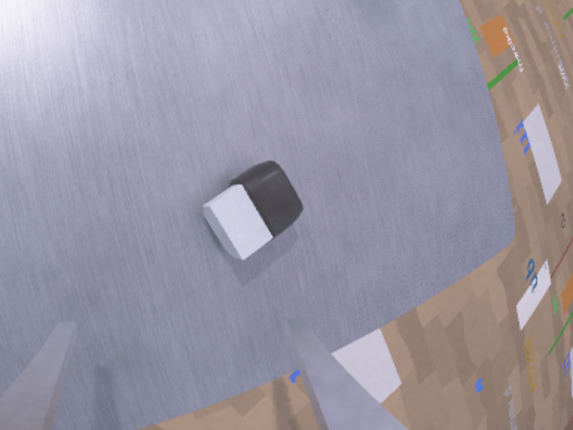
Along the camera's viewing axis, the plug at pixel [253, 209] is 15.4 cm out.
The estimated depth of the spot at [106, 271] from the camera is 14.2 cm.
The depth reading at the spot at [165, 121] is 15.3 cm.
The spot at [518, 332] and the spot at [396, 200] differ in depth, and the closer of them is the spot at [396, 200].
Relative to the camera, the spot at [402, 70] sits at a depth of 21.4 cm.
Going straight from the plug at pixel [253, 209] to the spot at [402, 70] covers 12.3 cm.
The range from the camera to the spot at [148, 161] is 14.9 cm.
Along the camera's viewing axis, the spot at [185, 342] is 15.7 cm out.
